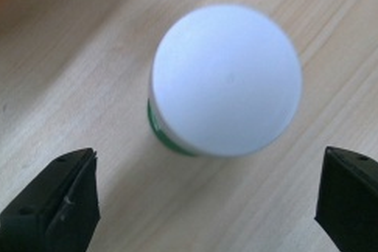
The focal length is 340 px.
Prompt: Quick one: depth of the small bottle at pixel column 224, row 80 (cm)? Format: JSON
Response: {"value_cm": 8.6}

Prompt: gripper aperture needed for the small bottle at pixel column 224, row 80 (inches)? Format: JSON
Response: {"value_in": 1.6}

